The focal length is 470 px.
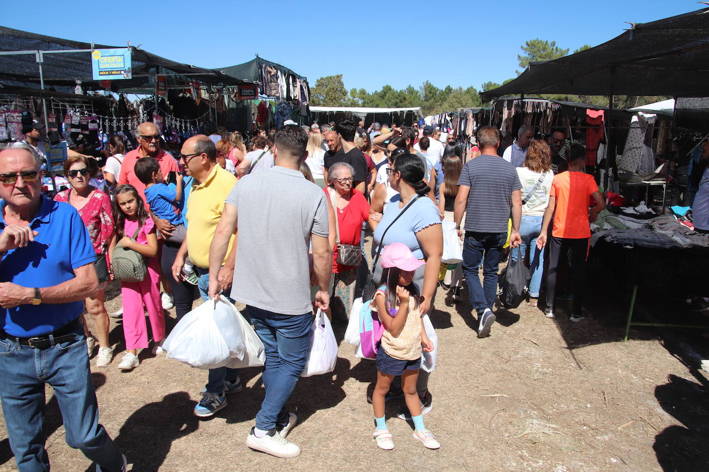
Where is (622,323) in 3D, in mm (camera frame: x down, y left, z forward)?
(956, -2929, 5160)

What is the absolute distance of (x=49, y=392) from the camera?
383cm

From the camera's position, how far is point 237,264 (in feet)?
9.43

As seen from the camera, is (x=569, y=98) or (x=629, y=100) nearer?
(x=629, y=100)

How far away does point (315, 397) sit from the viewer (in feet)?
12.1

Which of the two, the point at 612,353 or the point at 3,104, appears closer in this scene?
the point at 612,353

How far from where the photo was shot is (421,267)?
11.3ft

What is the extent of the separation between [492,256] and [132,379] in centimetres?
347

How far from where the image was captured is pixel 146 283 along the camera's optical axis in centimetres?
416

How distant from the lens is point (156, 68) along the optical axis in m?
9.59

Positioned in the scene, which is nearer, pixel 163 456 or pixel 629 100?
pixel 163 456

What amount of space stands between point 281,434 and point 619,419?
2.41 meters

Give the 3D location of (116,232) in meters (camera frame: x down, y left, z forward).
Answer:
(-0.03, 2.08, 4.12)

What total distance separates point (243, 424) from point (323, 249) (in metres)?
1.46

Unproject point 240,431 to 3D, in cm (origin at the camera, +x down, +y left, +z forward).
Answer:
(134, 78, 323)

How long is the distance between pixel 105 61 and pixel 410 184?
6.08 m

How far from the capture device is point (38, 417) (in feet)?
7.47

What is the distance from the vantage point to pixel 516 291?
16.0ft

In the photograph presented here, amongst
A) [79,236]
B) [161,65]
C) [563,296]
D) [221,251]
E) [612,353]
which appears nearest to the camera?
[79,236]

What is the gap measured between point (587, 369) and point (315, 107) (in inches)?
882

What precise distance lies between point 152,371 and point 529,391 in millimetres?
3160

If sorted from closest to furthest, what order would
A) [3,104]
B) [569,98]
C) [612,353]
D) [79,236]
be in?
[79,236] → [612,353] → [3,104] → [569,98]

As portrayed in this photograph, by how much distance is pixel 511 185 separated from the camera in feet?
15.2
